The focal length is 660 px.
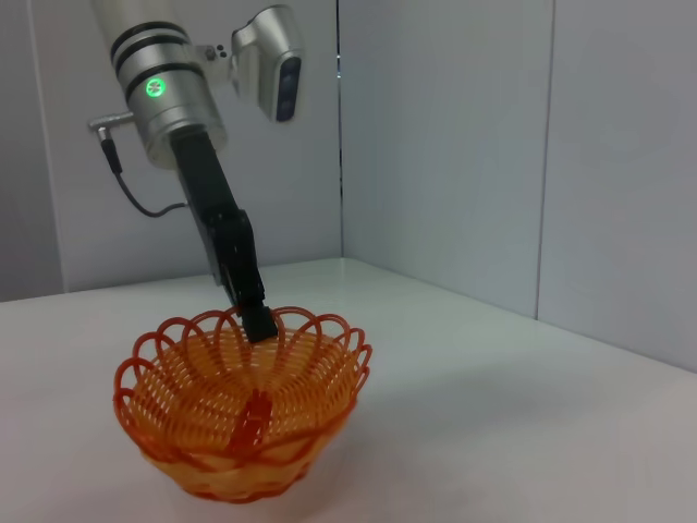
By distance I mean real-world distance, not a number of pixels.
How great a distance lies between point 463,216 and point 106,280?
478mm

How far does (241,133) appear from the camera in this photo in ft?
3.132

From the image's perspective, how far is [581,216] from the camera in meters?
0.639

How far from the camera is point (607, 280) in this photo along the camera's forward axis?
0.621 metres

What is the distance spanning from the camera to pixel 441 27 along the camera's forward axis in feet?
2.615

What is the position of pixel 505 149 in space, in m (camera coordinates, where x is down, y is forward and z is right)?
(-0.123, 0.720, 0.163)

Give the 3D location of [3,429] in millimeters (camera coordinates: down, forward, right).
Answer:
(117, 467, -247)

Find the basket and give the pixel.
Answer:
(242, 420)

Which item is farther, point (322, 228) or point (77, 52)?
point (322, 228)

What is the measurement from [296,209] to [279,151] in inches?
3.64

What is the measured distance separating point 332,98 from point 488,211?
38.3 centimetres

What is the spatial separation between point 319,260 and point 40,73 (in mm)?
457

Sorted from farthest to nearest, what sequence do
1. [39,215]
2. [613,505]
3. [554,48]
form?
[39,215], [554,48], [613,505]

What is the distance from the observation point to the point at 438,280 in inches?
33.70

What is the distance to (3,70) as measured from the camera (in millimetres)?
863

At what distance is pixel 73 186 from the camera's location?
84.7 cm

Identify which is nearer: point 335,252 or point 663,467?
point 663,467

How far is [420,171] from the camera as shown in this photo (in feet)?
2.837
